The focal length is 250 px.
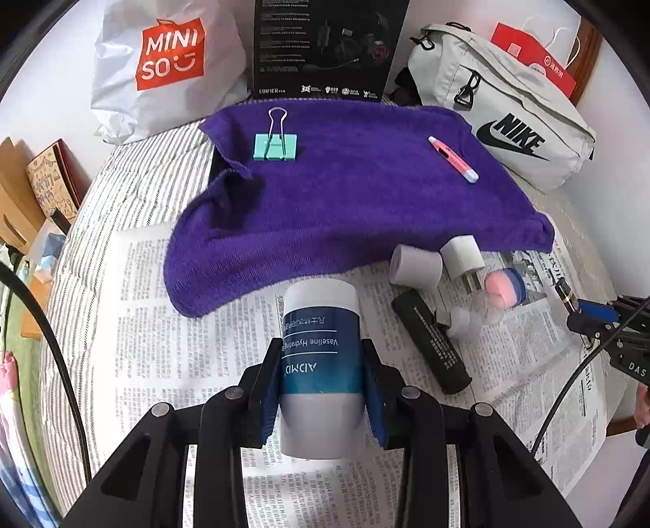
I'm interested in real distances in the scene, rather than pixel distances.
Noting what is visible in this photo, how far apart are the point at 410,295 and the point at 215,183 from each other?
0.500ft

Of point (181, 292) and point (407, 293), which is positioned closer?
point (181, 292)

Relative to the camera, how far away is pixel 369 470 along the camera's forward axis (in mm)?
113

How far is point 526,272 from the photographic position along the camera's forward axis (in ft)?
0.662

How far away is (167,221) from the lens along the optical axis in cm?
18.6

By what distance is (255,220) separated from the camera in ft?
0.607

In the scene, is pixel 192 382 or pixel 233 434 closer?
pixel 233 434

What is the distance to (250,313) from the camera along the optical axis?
0.513ft

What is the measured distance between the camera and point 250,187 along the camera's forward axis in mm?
196

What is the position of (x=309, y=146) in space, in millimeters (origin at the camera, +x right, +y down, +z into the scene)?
(-13, -144, 237)

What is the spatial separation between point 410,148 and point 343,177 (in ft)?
0.393

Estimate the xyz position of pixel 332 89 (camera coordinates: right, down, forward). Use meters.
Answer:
(0.018, -0.300, 0.305)

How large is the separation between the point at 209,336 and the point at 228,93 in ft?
1.078

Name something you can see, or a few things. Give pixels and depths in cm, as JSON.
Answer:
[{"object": "newspaper", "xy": [203, 345], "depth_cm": 14.1}, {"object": "Vaseline jar", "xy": [321, 366], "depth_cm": 8.9}, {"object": "purple towel", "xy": [345, 195], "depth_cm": 20.7}]

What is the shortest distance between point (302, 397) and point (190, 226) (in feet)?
0.388

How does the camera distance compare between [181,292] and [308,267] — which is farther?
[308,267]

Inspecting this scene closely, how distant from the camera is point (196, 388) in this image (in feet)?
0.421

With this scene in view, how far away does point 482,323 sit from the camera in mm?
167
